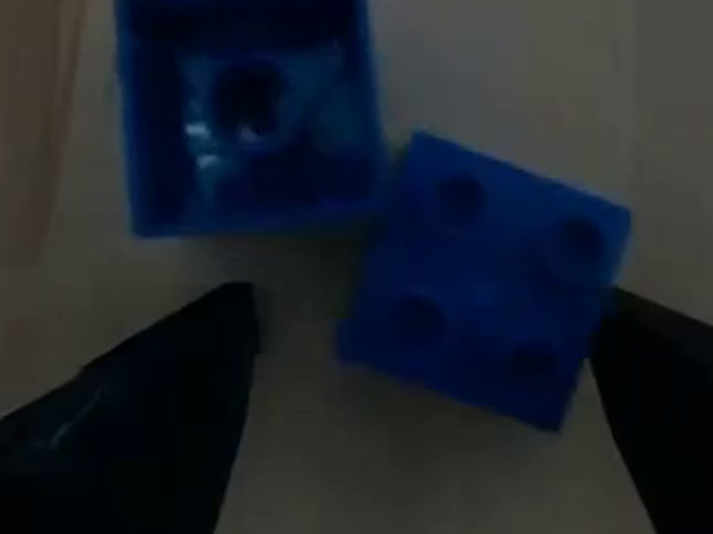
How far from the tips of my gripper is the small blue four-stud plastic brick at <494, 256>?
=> About 0.021 metres
